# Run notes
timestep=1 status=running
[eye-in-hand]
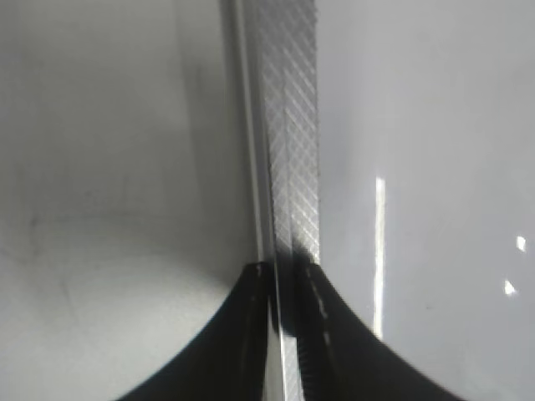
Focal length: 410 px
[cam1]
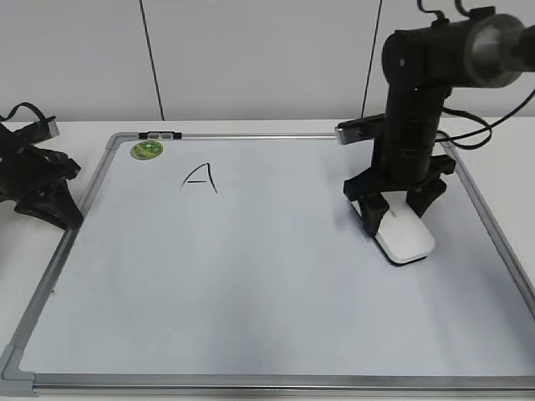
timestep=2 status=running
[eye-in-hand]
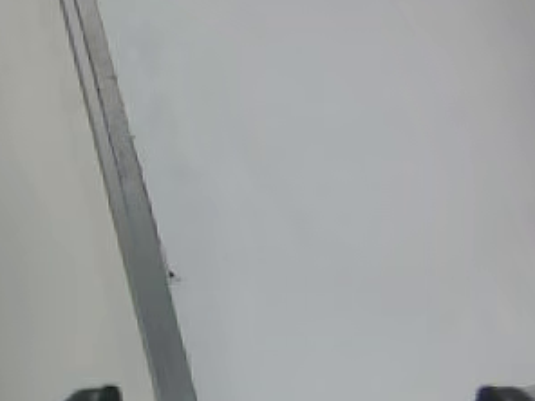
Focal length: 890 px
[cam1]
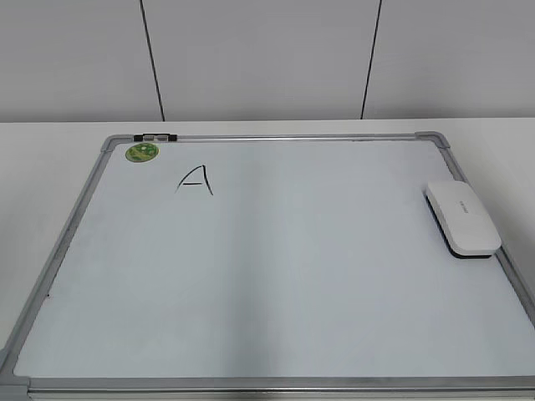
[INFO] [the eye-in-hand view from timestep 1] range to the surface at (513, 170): 5.9 inches
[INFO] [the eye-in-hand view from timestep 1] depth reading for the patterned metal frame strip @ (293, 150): 4.2 inches
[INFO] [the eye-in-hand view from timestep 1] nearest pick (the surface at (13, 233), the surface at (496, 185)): the surface at (13, 233)
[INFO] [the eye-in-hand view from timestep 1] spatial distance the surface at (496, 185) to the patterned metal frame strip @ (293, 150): 3.5 inches
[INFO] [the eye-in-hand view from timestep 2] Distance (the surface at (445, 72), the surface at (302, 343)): 6.7 inches
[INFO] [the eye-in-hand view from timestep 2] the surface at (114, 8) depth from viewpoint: 19.0 inches
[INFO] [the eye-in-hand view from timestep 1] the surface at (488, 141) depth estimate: 5.6 inches
